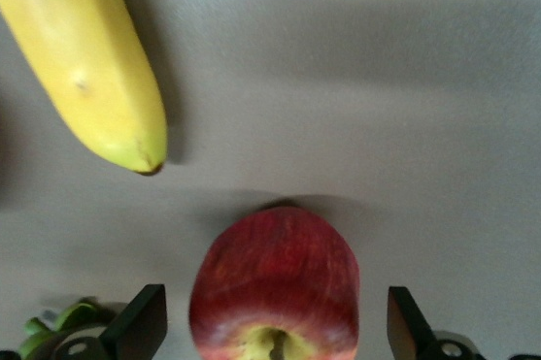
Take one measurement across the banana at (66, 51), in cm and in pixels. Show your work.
Actual span ≈ 3.8 cm
Edge pixels: (30, 65), (134, 26)
Span in pixels = sqrt((134 - 30)^2 + (65 - 26)^2) = 111 px
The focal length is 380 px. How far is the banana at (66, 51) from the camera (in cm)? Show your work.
Depth = focal length * actual span / span in pixels = 380 * 3.8 / 111 = 13.0 cm
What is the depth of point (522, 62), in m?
0.153
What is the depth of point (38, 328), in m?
0.204
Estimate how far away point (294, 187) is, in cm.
17.9
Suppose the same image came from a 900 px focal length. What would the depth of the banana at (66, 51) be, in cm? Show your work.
Depth = focal length * actual span / span in pixels = 900 * 3.8 / 111 = 30.8 cm
